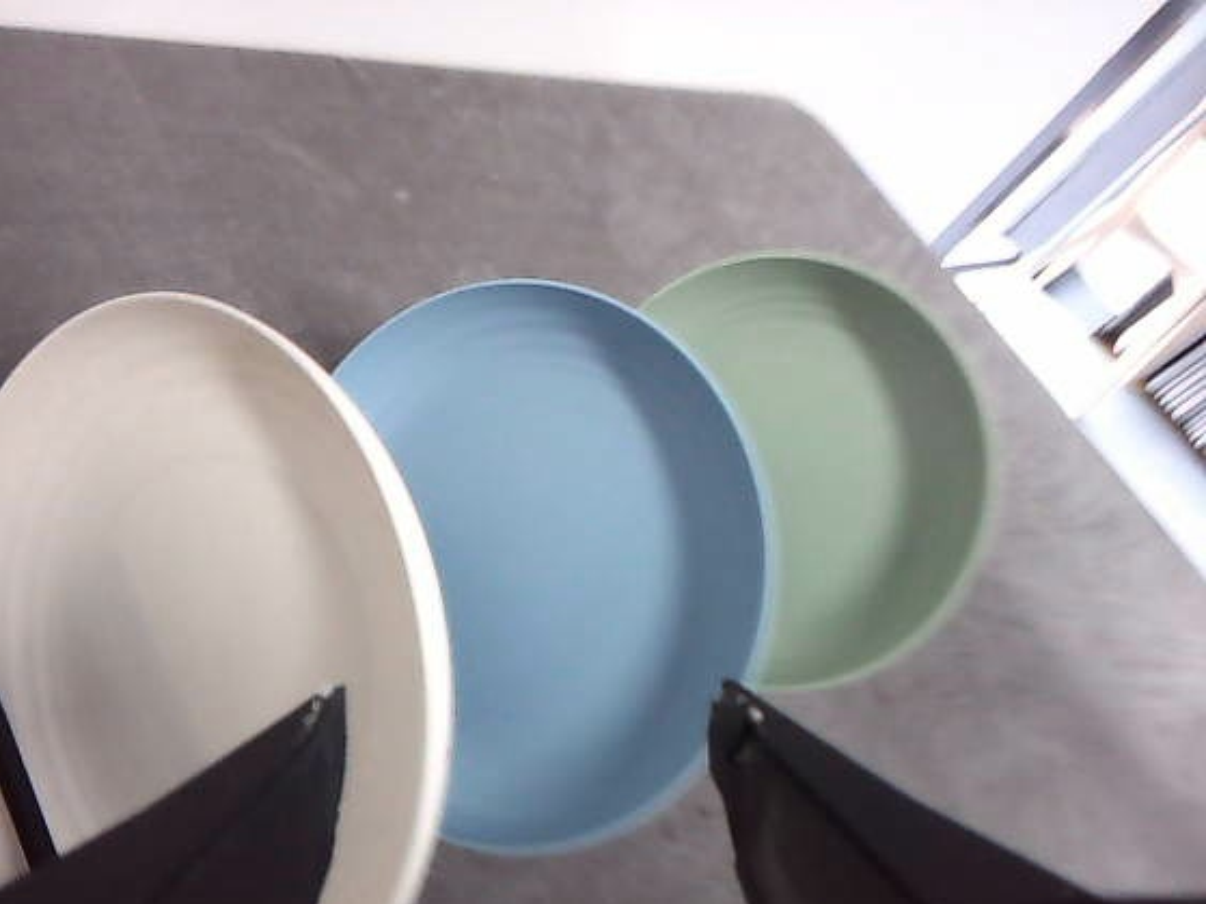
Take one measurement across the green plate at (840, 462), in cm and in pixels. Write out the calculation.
True span ≈ 18.5 cm
Opposite edges: (783, 257), (895, 651)
Span in pixels = √((895 − 783)² + (651 − 257)²) = 410 px
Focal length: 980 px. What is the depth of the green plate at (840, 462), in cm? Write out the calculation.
Depth = focal length × true span / span in pixels = 980 × 18.5 / 410 = 44.2 cm
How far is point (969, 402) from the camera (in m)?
0.410
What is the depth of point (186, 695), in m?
0.294
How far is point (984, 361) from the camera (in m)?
0.865
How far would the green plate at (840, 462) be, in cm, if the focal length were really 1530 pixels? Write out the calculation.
Depth = focal length × true span / span in pixels = 1530 × 18.5 / 410 = 69.0 cm
